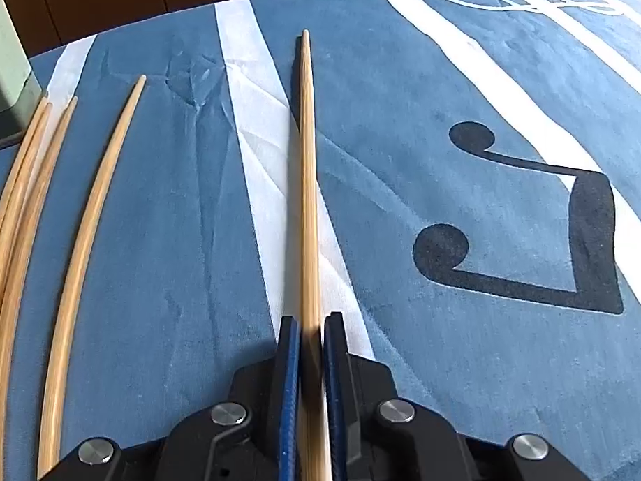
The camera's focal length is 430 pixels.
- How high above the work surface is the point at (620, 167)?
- 0mm
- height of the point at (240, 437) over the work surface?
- 40mm
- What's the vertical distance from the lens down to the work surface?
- 124mm
